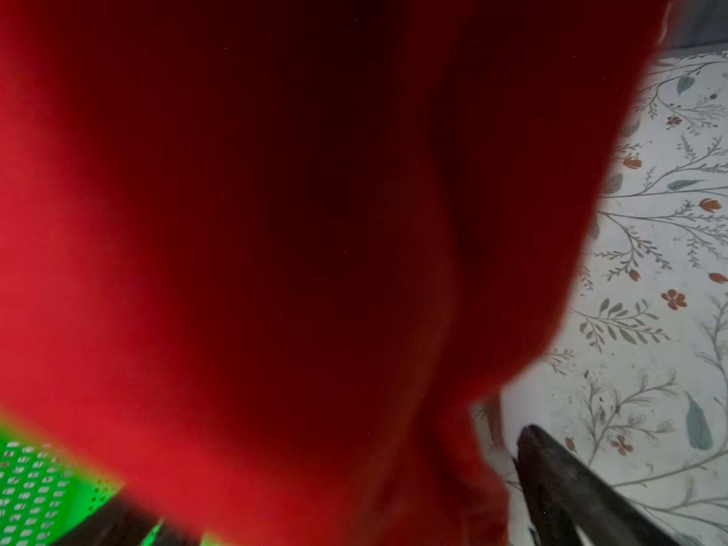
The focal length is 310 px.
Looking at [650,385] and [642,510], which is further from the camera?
[650,385]

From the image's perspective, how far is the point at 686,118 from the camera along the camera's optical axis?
12.97 inches

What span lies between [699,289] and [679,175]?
0.12 m

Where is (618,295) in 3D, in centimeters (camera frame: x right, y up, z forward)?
(22.6, -1.9, 26.6)

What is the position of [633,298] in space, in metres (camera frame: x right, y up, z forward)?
(0.236, -0.021, 0.262)

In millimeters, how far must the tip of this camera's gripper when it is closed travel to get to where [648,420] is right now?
246

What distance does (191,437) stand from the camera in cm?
6.6

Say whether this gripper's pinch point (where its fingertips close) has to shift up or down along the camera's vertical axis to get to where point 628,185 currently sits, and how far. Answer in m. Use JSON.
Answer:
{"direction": "up", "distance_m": 0.135}

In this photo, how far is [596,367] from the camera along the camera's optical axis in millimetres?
246

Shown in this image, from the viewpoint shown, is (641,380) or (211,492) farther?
(641,380)

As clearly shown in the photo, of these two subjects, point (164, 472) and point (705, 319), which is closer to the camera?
point (164, 472)

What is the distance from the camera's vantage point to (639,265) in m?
0.27

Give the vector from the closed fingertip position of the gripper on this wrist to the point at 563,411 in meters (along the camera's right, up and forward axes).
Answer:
(0.155, -0.052, 0.142)

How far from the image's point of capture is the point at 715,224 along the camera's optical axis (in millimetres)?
270

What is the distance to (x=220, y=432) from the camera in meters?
0.07

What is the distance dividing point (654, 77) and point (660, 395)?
1.219 feet

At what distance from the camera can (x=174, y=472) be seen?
6.7 centimetres

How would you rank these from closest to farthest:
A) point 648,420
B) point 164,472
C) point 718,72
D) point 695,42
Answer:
point 164,472
point 648,420
point 718,72
point 695,42

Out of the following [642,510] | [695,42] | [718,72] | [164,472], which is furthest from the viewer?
[695,42]

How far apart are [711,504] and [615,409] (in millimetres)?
63

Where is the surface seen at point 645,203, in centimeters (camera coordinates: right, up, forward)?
(28.2, 6.5, 29.8)

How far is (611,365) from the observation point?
0.24m

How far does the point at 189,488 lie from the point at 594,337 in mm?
301

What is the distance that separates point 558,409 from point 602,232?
0.17m

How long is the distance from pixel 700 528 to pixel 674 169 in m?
0.29

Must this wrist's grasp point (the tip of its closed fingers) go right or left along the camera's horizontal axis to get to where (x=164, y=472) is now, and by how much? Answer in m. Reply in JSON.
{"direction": "left", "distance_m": 0.045}

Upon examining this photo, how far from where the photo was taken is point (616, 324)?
0.26m
